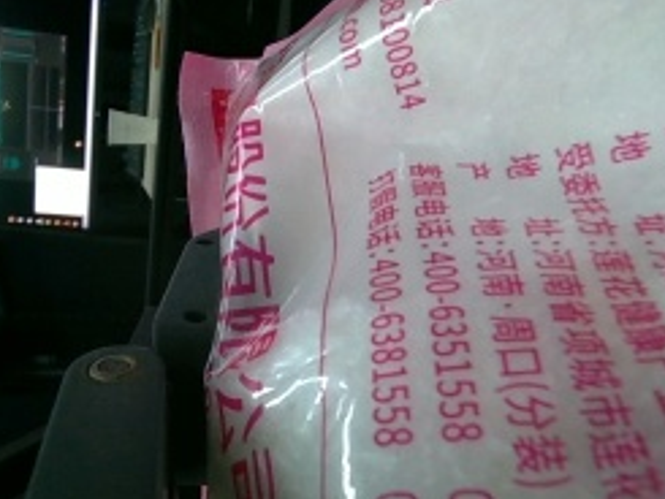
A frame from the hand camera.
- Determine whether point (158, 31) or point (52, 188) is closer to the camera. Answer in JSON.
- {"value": "point (158, 31)"}
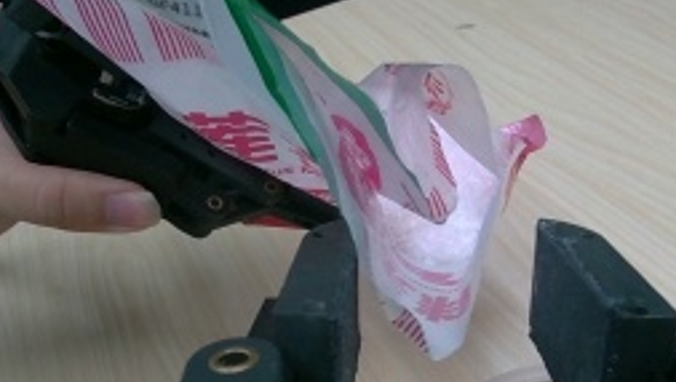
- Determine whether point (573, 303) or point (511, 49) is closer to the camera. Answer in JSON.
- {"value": "point (573, 303)"}
